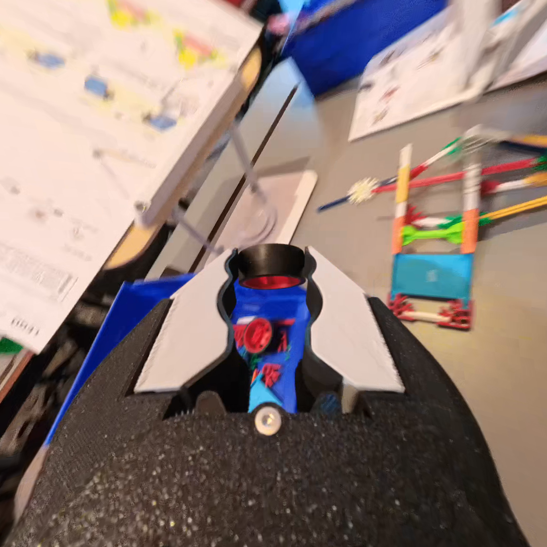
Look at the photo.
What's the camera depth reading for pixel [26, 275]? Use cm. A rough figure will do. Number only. 21
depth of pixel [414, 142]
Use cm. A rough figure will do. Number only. 30
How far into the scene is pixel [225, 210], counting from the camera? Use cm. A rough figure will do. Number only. 48
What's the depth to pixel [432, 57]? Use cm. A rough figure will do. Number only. 33
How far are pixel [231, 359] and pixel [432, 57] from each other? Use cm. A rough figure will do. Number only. 48
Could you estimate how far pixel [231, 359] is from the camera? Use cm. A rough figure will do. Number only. 7
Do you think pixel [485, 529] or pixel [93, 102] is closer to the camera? pixel [485, 529]
